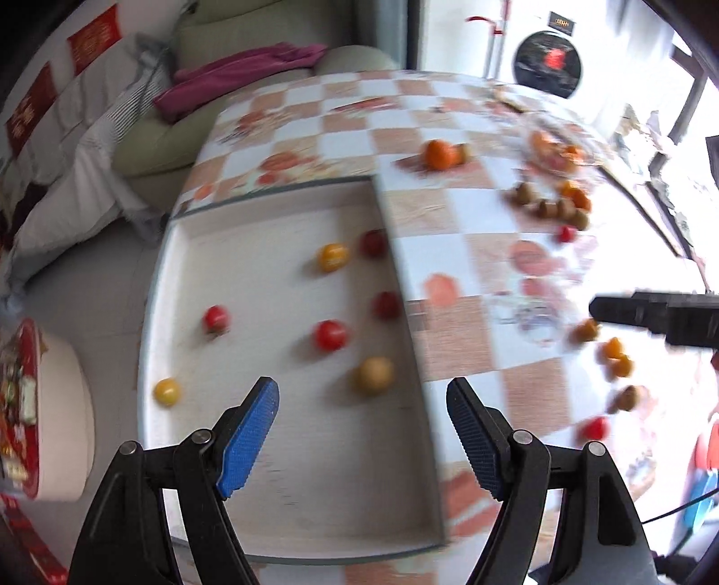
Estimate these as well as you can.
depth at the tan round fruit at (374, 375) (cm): 16.8
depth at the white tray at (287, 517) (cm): 14.8
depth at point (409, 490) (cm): 15.6
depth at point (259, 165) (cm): 29.7
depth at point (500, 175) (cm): 27.7
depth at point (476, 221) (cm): 24.8
